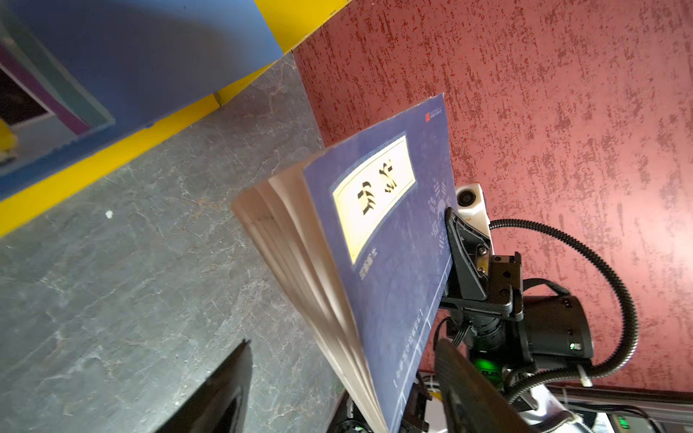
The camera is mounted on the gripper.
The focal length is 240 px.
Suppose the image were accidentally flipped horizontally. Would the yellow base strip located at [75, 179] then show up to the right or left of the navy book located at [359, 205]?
right

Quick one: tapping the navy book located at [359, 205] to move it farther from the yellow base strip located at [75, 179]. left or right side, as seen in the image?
left

